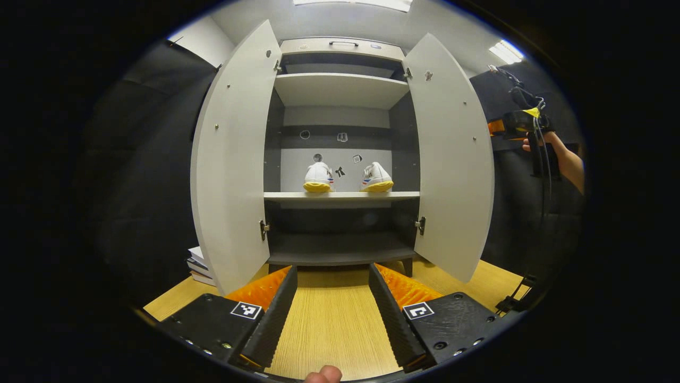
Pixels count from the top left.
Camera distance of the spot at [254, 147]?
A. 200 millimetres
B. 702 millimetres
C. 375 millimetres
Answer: C
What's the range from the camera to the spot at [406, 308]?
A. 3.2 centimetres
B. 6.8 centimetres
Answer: B
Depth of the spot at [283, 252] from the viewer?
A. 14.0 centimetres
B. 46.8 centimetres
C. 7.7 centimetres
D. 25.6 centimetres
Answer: B
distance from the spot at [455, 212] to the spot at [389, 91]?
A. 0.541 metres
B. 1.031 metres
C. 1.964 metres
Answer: A
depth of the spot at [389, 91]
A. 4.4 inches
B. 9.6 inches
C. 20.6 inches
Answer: C
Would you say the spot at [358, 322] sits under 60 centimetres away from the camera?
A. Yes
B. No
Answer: A
